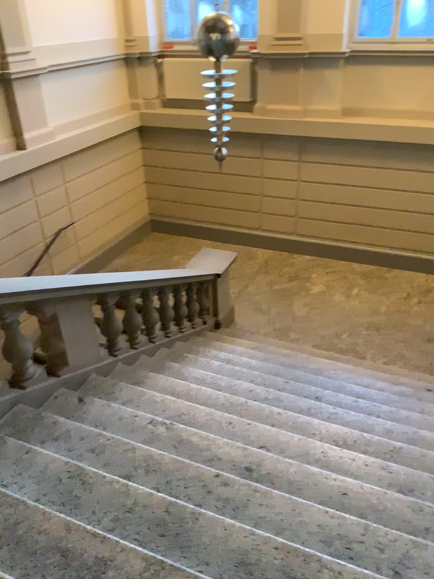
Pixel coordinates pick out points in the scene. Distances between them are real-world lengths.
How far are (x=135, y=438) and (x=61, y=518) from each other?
873mm

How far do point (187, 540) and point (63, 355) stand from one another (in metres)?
1.79

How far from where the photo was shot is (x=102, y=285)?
3.50m

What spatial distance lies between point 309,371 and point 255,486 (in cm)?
231

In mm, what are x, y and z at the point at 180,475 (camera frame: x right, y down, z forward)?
(-183, 994, 2482)

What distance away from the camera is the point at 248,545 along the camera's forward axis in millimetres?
2008

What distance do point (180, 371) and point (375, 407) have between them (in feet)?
5.35

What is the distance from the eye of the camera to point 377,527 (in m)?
2.26

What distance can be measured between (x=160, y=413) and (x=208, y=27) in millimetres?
3604

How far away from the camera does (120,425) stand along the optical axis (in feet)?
9.72

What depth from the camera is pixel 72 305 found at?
3.38 m

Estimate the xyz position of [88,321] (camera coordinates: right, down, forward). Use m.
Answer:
(-0.96, 0.29, 3.60)

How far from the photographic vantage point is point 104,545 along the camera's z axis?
1.85 meters

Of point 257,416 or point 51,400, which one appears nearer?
point 51,400

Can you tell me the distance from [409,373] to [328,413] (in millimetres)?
1686

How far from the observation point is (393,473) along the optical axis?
281cm

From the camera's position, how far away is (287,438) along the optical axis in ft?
10.1

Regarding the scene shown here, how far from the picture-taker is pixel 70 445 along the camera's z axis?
2.63m

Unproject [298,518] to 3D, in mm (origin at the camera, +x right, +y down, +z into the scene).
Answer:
(388, 1105, 2256)
